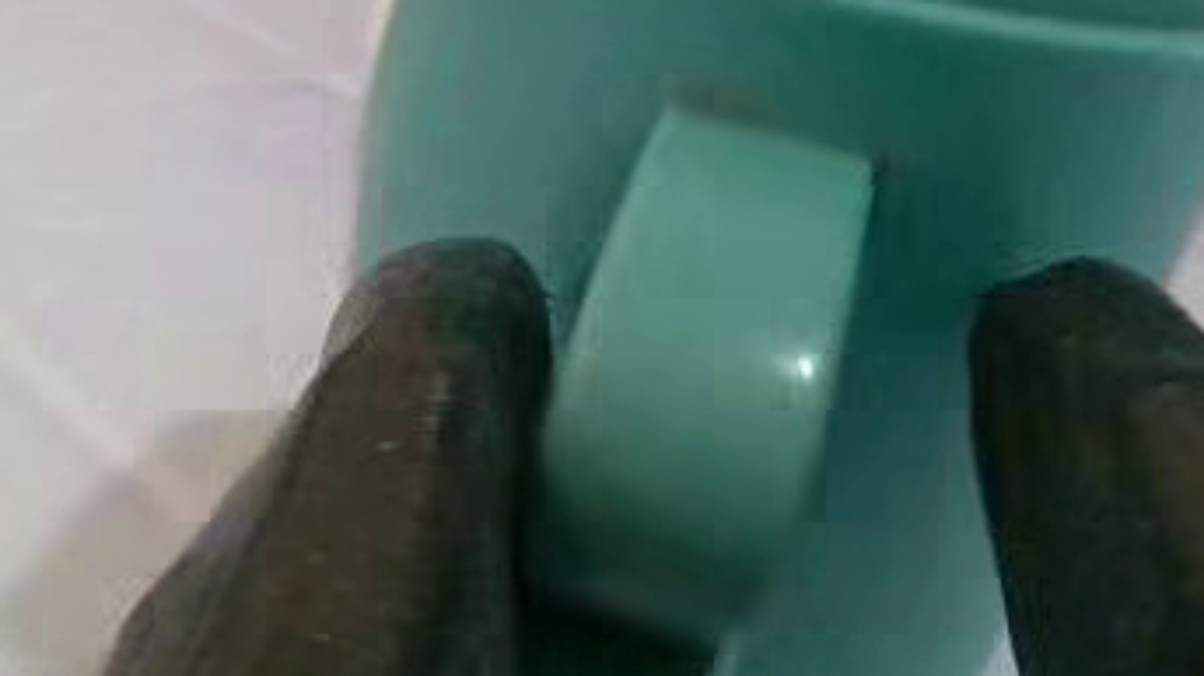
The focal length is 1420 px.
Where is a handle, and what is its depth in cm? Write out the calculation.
Position in the image: (684, 436)
Endpoints: (541, 486), (783, 555)
Size in pixels = √((783 − 541)² + (555 − 486)²) = 252 px
Physical size ≈ 1.4 cm
Distance from the camera = focal length × physical size ÷ size in pixels = 1420 × 1.4 ÷ 252 = 7.9 cm
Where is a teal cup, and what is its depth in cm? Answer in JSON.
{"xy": [778, 68], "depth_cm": 9.6}
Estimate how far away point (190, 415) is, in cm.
20.0
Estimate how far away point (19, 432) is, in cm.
18.9
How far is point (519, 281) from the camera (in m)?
0.092
